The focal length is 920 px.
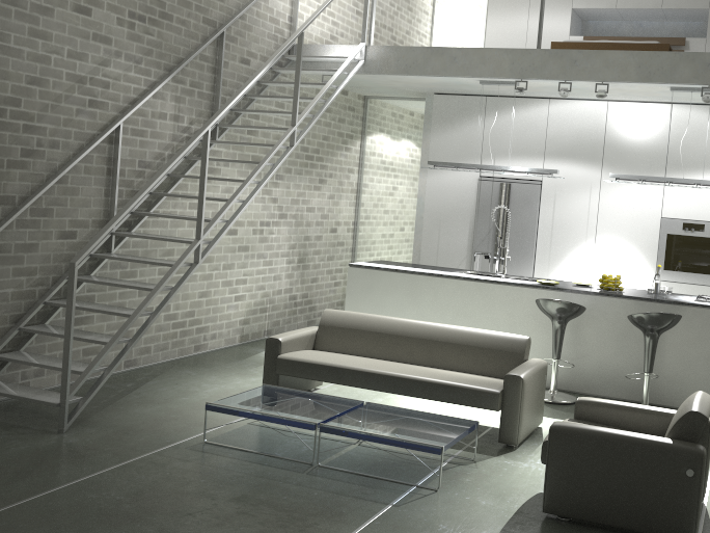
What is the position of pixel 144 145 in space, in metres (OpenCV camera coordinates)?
(-1.83, -1.05, 8.06)

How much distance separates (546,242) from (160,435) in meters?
5.78

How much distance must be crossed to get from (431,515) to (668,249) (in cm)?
604

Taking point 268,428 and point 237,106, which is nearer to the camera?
point 268,428

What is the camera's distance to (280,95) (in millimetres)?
10121

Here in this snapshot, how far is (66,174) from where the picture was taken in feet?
23.7

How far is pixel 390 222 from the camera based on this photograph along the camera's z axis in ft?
39.7

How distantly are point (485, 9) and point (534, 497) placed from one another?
989cm

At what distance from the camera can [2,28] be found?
6468mm

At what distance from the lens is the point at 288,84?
9.46 metres

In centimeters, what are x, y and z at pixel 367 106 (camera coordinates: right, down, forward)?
(17, -212, 1217)

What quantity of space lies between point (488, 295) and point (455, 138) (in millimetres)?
2736

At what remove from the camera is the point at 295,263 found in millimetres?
10883

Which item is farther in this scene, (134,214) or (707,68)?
(707,68)

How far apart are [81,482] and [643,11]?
10060mm

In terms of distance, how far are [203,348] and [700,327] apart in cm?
475

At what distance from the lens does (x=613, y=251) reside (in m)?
10.3

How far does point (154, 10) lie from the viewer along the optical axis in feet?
26.1

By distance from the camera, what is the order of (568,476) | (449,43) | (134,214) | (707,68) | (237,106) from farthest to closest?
(449,43) → (237,106) → (707,68) → (134,214) → (568,476)

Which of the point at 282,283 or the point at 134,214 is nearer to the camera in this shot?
the point at 134,214

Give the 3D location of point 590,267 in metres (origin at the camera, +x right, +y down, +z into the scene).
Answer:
(2.69, 0.01, 10.43)

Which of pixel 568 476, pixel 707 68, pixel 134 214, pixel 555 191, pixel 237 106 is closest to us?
pixel 568 476

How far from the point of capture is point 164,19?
8.10 meters
